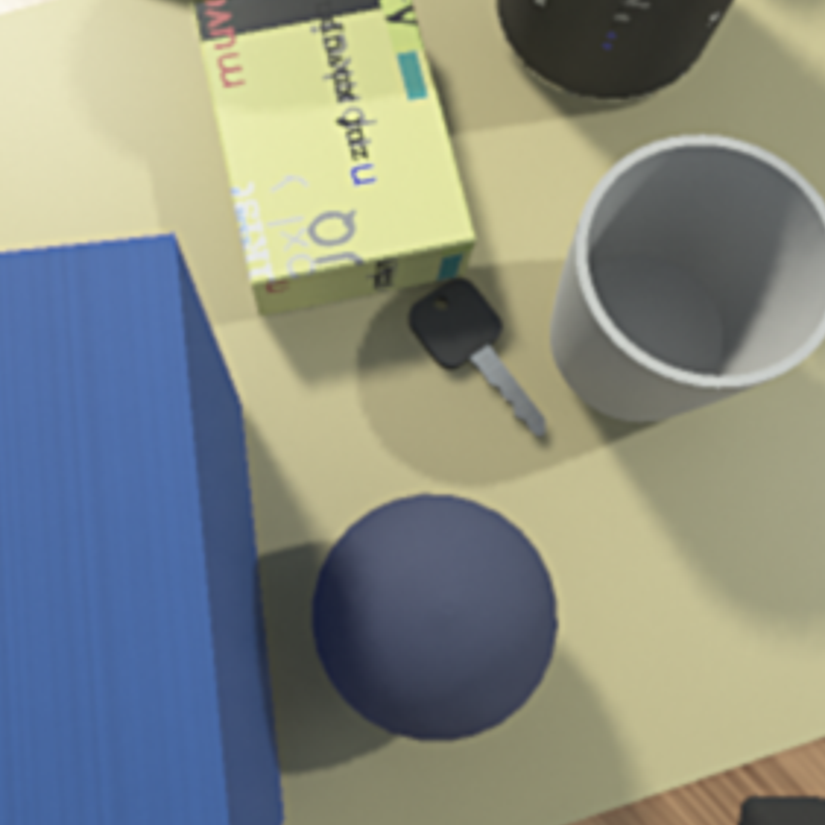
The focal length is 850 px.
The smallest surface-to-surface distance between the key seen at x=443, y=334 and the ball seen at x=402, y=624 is 1.4 inches.
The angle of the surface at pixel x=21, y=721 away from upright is 90°.
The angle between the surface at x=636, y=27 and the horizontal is 90°.
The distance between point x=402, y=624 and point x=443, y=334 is 3.9 inches.
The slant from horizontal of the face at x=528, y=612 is 40°.
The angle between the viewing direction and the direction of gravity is 17°.
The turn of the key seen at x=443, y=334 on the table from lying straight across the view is 54°.
